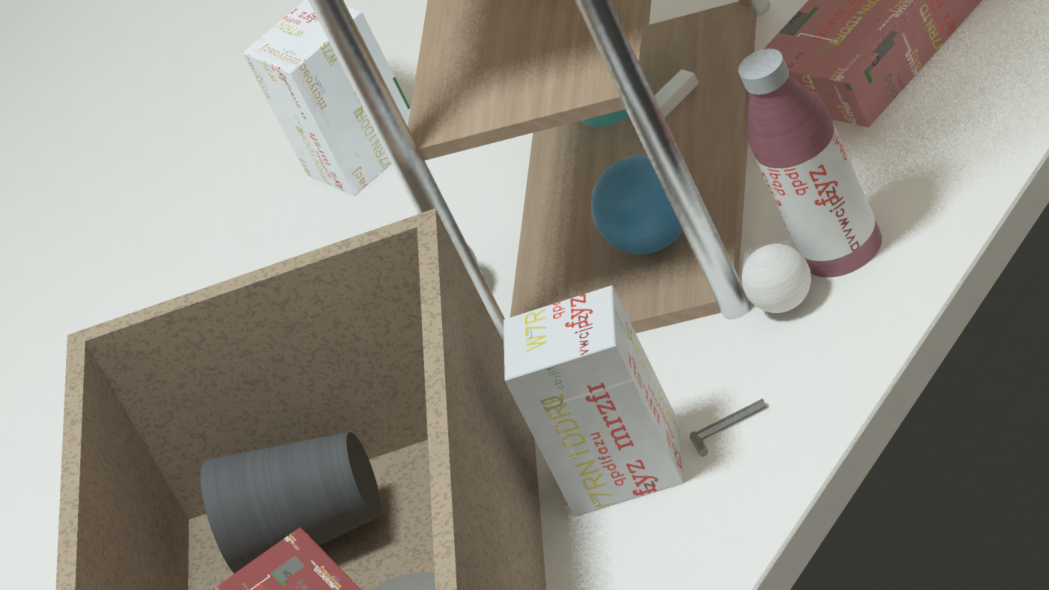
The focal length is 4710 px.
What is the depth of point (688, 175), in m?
3.050
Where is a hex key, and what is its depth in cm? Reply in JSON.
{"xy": [723, 424], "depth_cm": 303.2}
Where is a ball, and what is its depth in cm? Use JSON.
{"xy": [634, 207], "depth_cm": 314.1}
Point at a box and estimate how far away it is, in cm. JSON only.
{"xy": [322, 99], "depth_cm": 334.2}
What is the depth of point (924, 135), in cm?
318.8
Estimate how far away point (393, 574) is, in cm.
304.5
